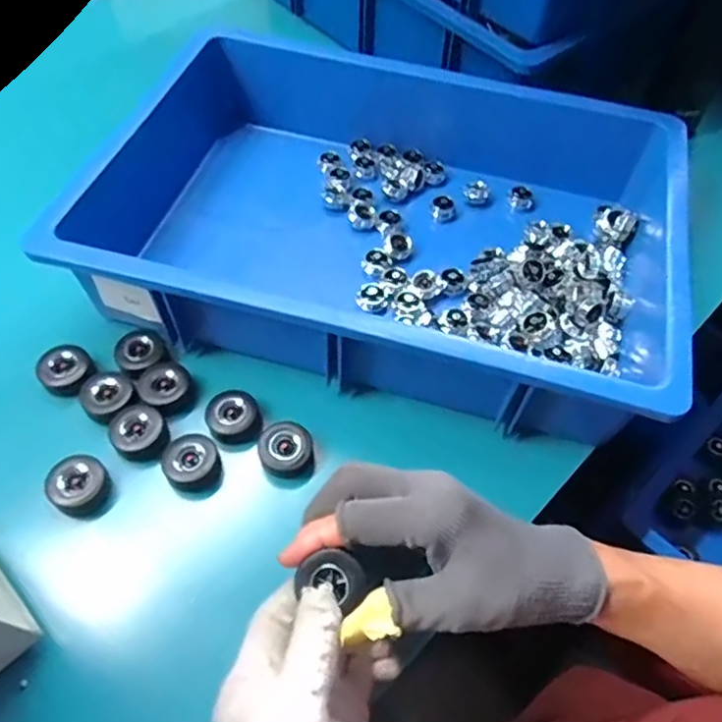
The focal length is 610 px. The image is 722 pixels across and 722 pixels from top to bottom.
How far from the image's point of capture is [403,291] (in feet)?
1.634

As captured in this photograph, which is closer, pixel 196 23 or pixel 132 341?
pixel 132 341

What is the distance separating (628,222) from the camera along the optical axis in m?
0.507

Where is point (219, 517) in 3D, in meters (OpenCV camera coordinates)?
(-0.167, 0.185, 0.715)

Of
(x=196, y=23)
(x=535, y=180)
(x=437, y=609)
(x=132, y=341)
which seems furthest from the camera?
(x=196, y=23)

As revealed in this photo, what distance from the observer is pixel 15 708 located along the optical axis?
52.8 centimetres

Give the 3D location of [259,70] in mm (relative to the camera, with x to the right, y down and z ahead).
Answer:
(-96, -275, 583)

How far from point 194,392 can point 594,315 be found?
31.5 centimetres

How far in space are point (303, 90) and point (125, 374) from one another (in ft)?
1.071

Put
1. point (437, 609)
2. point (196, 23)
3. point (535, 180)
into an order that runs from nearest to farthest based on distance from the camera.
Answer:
point (437, 609), point (535, 180), point (196, 23)

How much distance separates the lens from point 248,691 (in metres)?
0.297

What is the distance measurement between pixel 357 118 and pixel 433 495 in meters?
0.425

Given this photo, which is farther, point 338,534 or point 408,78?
point 408,78

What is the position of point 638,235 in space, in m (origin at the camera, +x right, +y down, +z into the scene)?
(0.236, -0.107, 0.514)

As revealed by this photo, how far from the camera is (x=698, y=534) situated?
2.128 feet

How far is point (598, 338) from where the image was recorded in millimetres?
471

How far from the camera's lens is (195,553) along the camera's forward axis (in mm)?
688

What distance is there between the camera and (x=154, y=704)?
0.614 m

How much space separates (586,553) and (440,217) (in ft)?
1.080

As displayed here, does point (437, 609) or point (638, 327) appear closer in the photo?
point (437, 609)

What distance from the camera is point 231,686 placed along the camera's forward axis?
300 millimetres

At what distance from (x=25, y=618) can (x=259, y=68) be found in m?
0.494

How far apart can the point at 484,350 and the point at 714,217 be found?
0.570m
